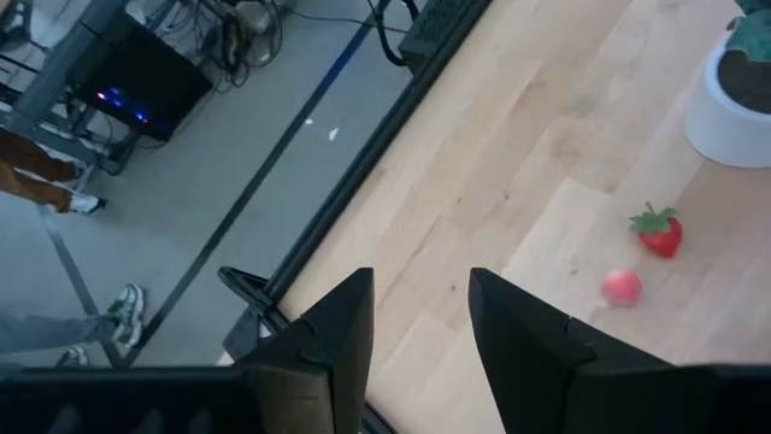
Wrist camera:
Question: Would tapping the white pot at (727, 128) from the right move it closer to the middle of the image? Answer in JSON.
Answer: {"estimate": "yes"}

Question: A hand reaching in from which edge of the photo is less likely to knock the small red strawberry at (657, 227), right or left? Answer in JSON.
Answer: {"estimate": "left"}

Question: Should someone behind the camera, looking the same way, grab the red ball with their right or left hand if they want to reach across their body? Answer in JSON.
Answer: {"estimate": "left"}

